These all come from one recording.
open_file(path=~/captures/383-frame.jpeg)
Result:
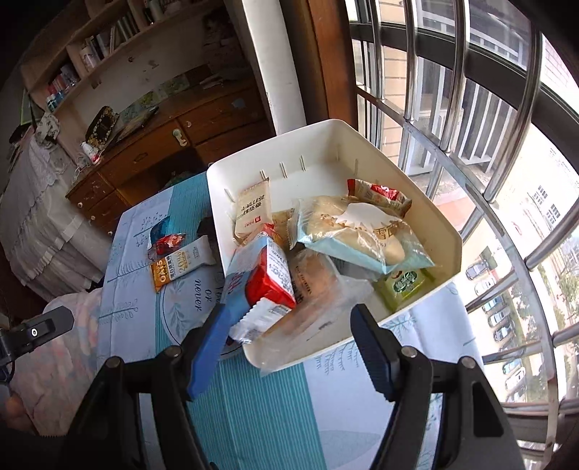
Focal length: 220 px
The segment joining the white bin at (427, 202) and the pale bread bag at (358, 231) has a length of 10.3cm.
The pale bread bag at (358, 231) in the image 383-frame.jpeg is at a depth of 20.0cm.
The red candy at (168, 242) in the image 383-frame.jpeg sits 33.9cm from the camera.
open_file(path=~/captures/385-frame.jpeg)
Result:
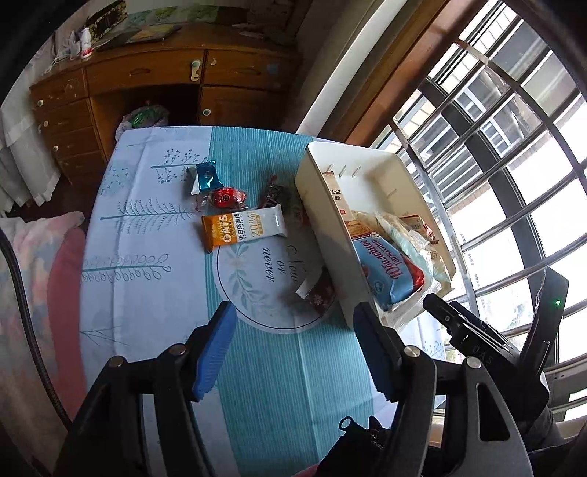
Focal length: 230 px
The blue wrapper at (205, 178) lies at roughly 32.3cm from the camera.
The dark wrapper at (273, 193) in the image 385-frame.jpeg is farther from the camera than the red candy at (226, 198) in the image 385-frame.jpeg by 4.7cm.
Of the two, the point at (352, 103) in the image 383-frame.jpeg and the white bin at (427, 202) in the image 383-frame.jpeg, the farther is the point at (352, 103) in the image 383-frame.jpeg.
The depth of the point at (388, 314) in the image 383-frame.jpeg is 24.4cm.
